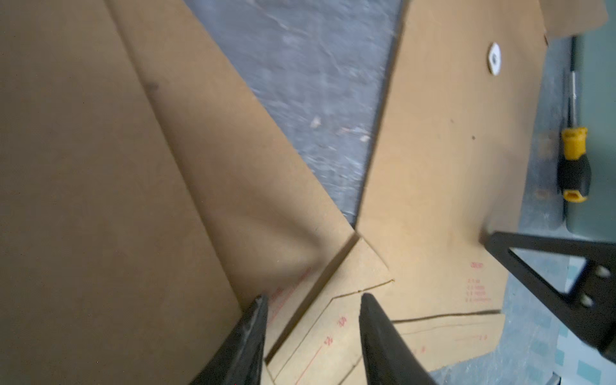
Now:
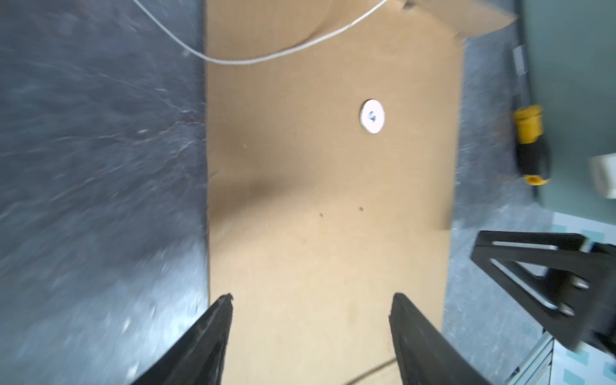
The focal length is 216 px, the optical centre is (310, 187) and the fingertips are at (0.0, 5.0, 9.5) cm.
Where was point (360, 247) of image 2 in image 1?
[467, 174]
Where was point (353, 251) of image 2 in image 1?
[462, 174]
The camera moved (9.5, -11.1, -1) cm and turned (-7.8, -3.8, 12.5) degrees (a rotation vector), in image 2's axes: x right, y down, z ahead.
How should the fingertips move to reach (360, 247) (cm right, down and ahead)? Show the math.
Match in image 1: (467, 174)
Lens distortion: small
With the camera's turn undone = (467, 174) rotated by (7.8, 3.8, -12.5) degrees = (485, 104)
Parallax in y = 104 − 247 = -143 px
Pixels from centre = 104 − 187 = -83 px
Depth = (focal length × move down − pixels from centre × move ahead) ÷ parallax = (216 × (-11.1) − (-83) × (-1)) ÷ (-143) = (-2397.6 − 83) ÷ (-143) = -2480.6 ÷ (-143) = 17.3 cm
Right of the camera ≈ 4.0 cm
Down from the camera ≈ 4.5 cm
Offset = (right, down, depth) − fingertips = (4.0, 4.5, 17.3) − (0.0, 5.0, 9.5) = (4.0, -0.5, 7.8) cm
Is that point where the fingertips would close? no
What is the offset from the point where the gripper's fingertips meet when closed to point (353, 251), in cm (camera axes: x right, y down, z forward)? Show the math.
Match in image 1: (462, 174)
Lens distortion: small
With the camera's turn undone = (462, 174) rotated by (7.8, 3.8, -12.5) degrees = (479, 106)
Parallax in y = 106 − 251 = -145 px
Pixels from centre = 106 − 187 = -81 px
Depth = (focal length × move down − pixels from centre × move ahead) ÷ parallax = (216 × (-11.1) − (-81) × (-1)) ÷ (-145) = (-2397.6 − 81) ÷ (-145) = -2478.6 ÷ (-145) = 17.1 cm
Right of the camera ≈ 3.3 cm
Down from the camera ≈ 4.8 cm
Offset = (right, down, depth) − fingertips = (3.3, 4.8, 17.1) − (0.0, 5.0, 9.5) = (3.3, -0.2, 7.6) cm
Is that point where the fingertips would close? no
